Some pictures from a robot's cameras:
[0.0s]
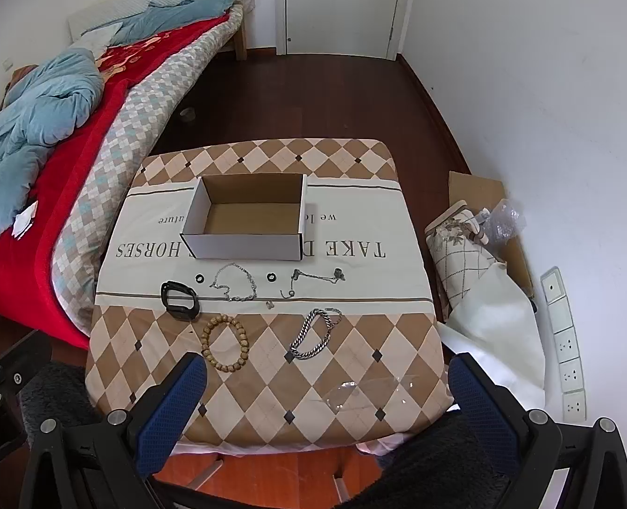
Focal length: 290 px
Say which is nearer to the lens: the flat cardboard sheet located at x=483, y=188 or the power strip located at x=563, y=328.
power strip
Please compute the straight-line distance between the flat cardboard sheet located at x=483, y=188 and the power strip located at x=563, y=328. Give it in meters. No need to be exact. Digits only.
0.53
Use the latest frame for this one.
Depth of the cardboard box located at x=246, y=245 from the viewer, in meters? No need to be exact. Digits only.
0.41
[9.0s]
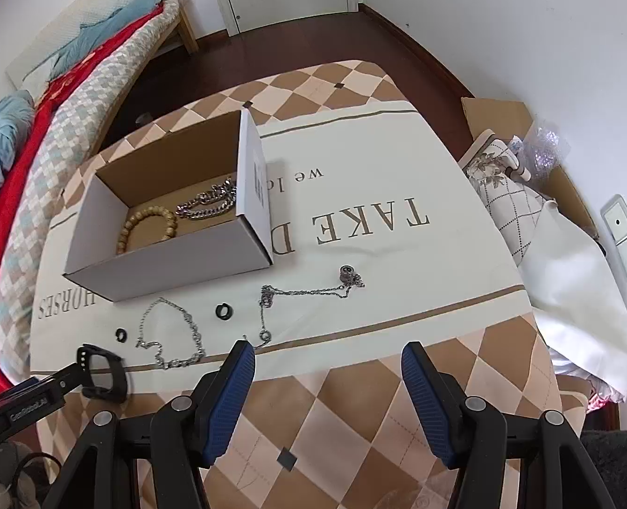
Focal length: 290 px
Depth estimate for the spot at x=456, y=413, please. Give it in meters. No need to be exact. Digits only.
0.06
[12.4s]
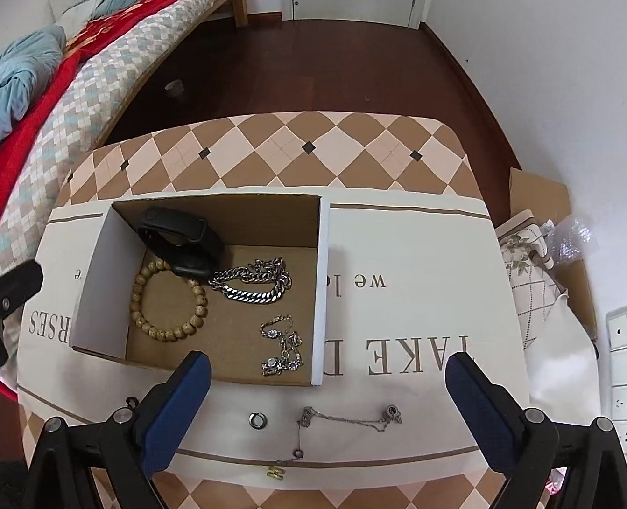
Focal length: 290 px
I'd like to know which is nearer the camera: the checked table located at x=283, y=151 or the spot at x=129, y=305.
spot at x=129, y=305
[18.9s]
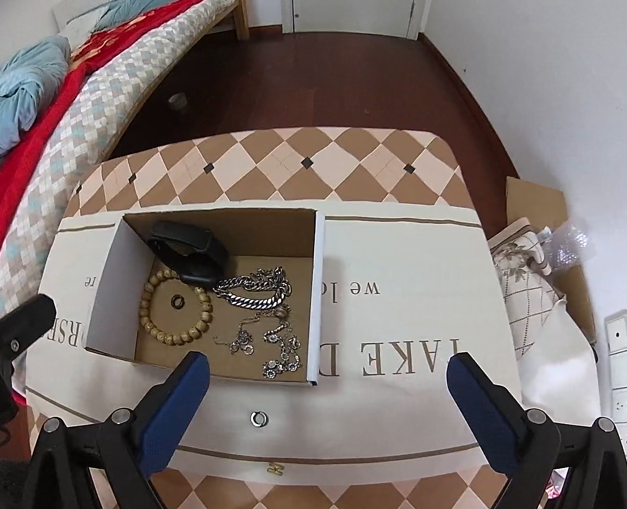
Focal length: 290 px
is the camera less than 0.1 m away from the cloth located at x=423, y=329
no
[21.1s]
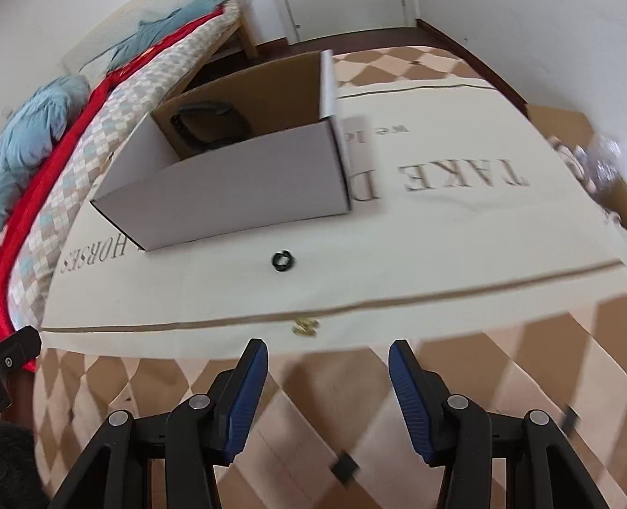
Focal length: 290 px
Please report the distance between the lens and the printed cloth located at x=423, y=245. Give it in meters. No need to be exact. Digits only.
0.16
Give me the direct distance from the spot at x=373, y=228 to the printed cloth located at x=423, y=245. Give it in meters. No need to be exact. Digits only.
0.03
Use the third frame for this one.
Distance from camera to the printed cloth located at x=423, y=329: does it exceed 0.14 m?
yes
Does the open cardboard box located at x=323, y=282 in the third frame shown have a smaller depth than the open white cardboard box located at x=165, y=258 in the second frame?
yes
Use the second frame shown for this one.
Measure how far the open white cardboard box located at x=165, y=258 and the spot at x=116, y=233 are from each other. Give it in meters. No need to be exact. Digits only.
0.13
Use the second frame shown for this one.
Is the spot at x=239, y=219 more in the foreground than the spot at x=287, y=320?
yes
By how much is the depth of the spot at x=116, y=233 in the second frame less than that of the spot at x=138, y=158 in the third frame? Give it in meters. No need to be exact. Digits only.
0.05
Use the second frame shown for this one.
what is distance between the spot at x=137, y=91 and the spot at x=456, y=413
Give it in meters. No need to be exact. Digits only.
2.19
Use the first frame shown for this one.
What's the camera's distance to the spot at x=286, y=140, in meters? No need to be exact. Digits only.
0.60
